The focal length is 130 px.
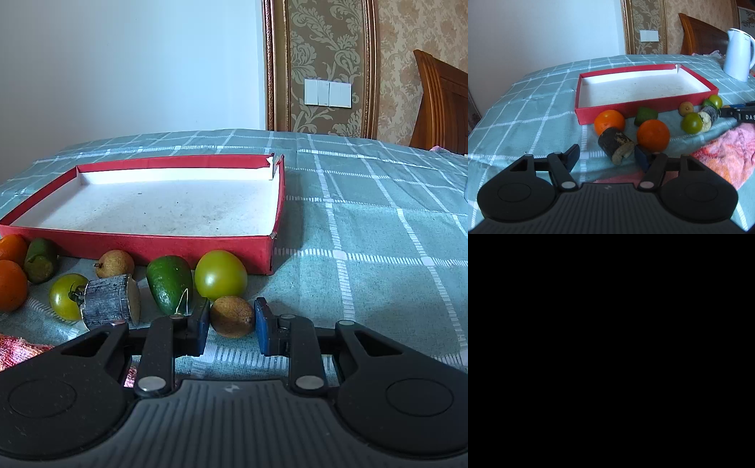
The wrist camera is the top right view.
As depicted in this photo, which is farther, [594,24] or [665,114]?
[594,24]

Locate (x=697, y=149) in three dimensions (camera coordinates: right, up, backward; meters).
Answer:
(0.126, -0.050, -0.151)

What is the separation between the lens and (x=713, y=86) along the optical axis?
240mm

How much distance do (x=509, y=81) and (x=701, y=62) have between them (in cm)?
119.5

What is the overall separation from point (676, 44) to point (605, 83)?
1071mm

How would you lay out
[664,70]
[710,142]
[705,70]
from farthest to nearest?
[705,70] > [664,70] > [710,142]

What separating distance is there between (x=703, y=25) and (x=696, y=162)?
5.303 feet

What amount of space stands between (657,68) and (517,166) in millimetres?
405

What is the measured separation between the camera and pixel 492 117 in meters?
0.286

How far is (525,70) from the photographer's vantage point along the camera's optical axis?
733 mm

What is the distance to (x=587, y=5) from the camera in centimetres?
65.5

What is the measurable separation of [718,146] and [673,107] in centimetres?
11.3

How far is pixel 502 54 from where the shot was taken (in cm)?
60.2

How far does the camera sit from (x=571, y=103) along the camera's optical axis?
0.944ft

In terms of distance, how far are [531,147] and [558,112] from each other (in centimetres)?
9.7

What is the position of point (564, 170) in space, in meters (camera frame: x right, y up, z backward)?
(-0.027, -0.035, -0.075)

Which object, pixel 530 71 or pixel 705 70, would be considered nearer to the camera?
pixel 705 70

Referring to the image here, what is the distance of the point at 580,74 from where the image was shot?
346mm

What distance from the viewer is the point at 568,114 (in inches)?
9.90

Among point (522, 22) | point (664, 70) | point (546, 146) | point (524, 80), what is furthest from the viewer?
point (522, 22)

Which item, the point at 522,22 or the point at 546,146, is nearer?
the point at 546,146

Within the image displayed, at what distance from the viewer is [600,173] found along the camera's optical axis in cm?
14.6

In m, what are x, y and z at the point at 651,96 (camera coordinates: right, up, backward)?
(0.095, 0.038, -0.278)
